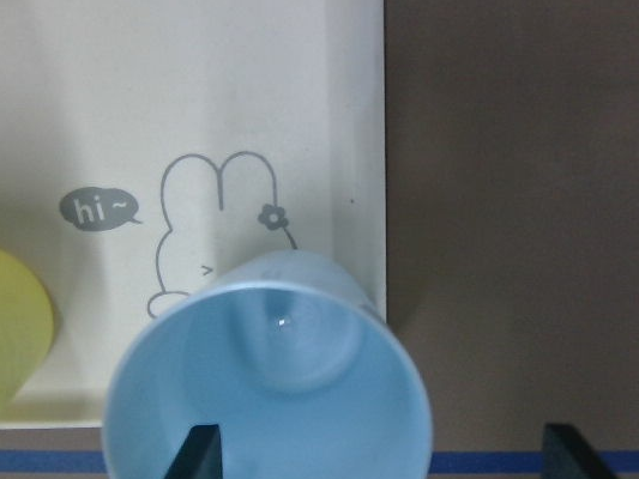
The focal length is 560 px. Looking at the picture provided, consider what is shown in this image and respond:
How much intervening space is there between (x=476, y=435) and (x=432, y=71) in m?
0.144

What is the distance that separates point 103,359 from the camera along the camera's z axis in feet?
0.716

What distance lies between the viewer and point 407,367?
12.8 cm

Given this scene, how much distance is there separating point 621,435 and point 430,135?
0.477ft

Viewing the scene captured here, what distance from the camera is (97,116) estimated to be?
7.87 inches

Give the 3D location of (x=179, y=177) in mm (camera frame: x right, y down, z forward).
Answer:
(-51, -22, 204)

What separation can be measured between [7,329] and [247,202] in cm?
8.6

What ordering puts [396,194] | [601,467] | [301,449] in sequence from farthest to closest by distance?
[396,194] → [301,449] → [601,467]

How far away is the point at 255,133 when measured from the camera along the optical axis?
0.200 metres

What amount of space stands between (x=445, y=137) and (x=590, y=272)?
0.077 metres

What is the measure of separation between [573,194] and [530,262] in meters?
0.030

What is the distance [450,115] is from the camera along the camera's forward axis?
0.198 m

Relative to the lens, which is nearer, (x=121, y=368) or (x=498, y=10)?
(x=121, y=368)

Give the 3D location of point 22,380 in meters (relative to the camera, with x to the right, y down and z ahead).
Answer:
(-0.099, 0.047, 0.189)

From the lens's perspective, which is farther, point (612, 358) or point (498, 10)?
point (612, 358)

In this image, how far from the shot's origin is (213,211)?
0.675 ft

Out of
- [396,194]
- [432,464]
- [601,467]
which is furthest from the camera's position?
[432,464]

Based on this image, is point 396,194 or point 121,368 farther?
point 396,194

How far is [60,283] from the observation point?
21.2 centimetres

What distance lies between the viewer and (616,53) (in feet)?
0.631

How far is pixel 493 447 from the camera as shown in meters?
0.224

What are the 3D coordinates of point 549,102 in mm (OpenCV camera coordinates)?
(83, -49, 196)

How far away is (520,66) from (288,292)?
11.8 centimetres
